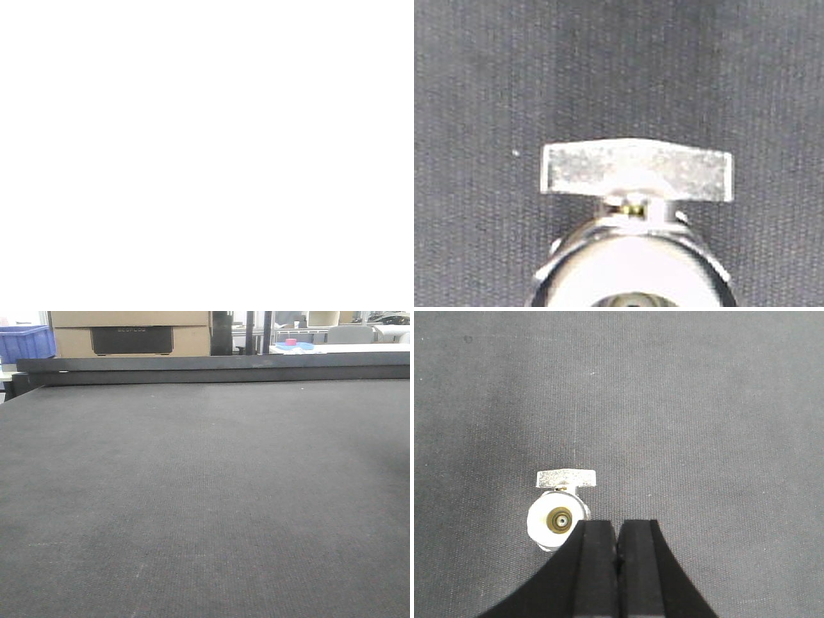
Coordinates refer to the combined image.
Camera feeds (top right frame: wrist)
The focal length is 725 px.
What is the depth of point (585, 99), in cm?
21.4
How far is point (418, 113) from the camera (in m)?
0.22
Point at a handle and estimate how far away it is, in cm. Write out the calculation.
Pixel: (635, 174)
Edges: (636, 190), (639, 138)
Apparent size = sqrt((639 - 636)^2 + (190 - 138)^2) = 52 px
Physical size: about 1.3 cm
Distance from the camera = focal length * physical size / apparent size = 725 * 1.3 / 52 = 18.1 cm
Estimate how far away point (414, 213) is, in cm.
21.9
